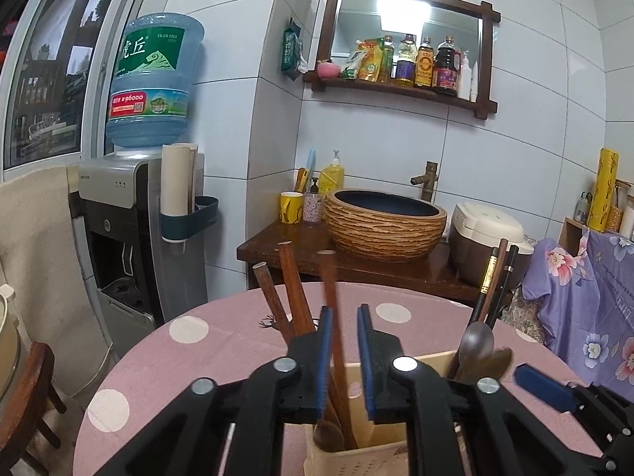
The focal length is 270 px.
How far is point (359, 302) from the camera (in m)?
0.54
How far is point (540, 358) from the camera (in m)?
0.38
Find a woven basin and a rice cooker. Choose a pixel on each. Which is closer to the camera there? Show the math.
Woven basin: pixel (384, 226), depth ≈ 66.7 cm
Rice cooker: pixel (485, 230), depth ≈ 59.1 cm
Comparison: 59.1 < 66.7
Closer: rice cooker
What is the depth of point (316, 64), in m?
0.89
